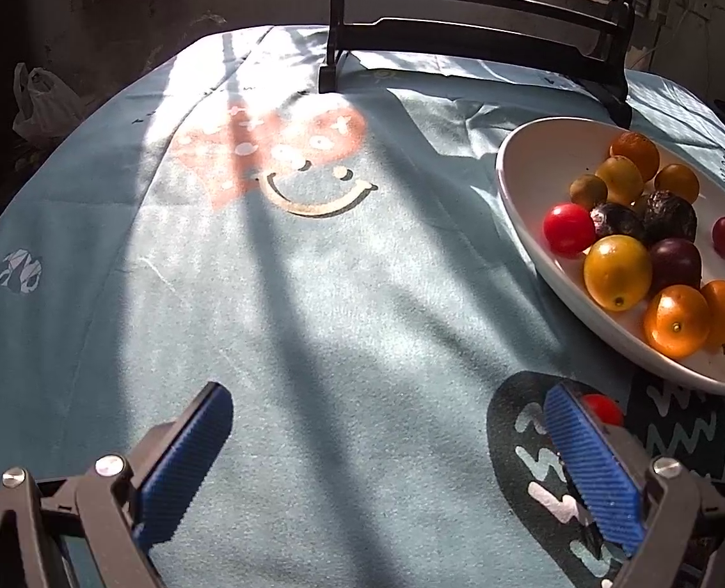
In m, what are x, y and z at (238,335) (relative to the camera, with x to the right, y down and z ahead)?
(-0.059, 0.020, 0.179)

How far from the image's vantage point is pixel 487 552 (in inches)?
4.82

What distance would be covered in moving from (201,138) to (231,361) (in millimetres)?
196

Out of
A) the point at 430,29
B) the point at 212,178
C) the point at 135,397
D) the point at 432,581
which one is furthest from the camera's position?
the point at 430,29

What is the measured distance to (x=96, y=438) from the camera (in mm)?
142

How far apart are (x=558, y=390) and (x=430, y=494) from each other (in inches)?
2.68

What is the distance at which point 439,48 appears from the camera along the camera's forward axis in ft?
1.254

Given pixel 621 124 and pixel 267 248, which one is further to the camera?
pixel 621 124

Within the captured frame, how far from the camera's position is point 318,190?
9.78 inches

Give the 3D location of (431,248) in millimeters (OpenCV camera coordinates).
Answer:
(39, -25, 218)

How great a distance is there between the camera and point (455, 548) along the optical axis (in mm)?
124

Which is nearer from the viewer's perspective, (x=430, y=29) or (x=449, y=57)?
(x=430, y=29)

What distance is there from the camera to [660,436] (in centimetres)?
14.3

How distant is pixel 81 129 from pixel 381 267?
347mm

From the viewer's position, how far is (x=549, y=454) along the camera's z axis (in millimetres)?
147

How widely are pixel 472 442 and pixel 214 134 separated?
0.281 metres

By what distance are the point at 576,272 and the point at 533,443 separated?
0.102 m

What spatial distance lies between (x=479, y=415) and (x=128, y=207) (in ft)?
0.808

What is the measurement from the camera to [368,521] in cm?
13.2

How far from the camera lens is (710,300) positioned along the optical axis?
15.5 centimetres

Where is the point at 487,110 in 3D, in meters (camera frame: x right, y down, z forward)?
(0.116, -0.171, 0.327)

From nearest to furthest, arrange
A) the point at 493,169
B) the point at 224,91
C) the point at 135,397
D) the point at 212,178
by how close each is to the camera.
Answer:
the point at 135,397
the point at 212,178
the point at 493,169
the point at 224,91
